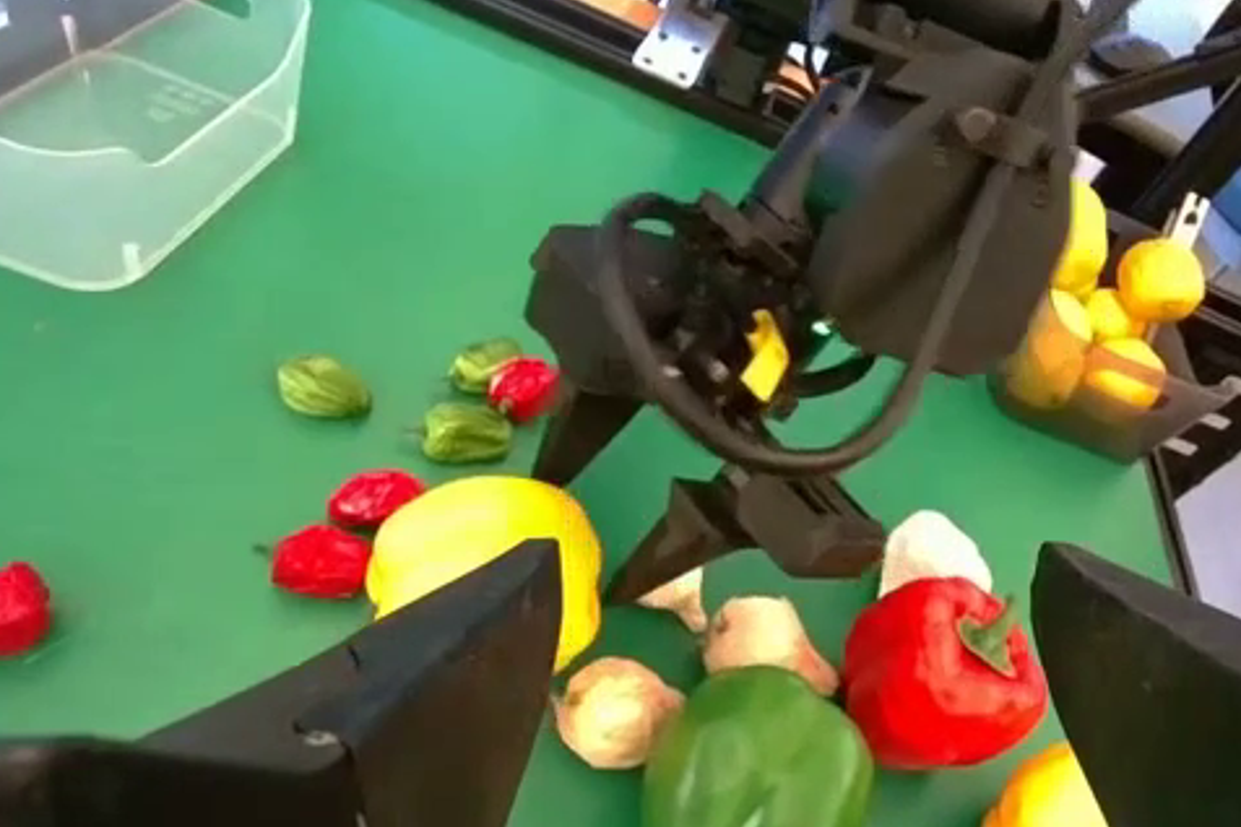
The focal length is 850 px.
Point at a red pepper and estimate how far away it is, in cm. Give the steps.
Pixel: (943, 677)
Edge pixels: (897, 589), (977, 761)
Apparent size = sqrt((977 - 897)**2 + (761 - 589)**2) = 190 px
Actual size ~ 7.2 cm
Distance = focal length * actual size / apparent size = 850 * 7.2 / 190 = 32.2 cm
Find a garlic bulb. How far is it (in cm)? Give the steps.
Pixel: (620, 703)
Edge pixels: (580, 758), (644, 666)
Apparent size = sqrt((644 - 580)**2 + (758 - 666)**2) = 112 px
Actual size ~ 4.1 cm
Distance = focal length * actual size / apparent size = 850 * 4.1 / 112 = 31.1 cm
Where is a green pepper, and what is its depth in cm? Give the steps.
Pixel: (758, 765)
Edge pixels: (646, 780), (872, 780)
Apparent size = 872 - 646 = 226 px
Actual size ~ 7.8 cm
Distance = focal length * actual size / apparent size = 850 * 7.8 / 226 = 29.3 cm
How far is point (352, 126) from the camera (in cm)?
52.2
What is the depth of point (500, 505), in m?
0.306
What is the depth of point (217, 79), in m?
0.486
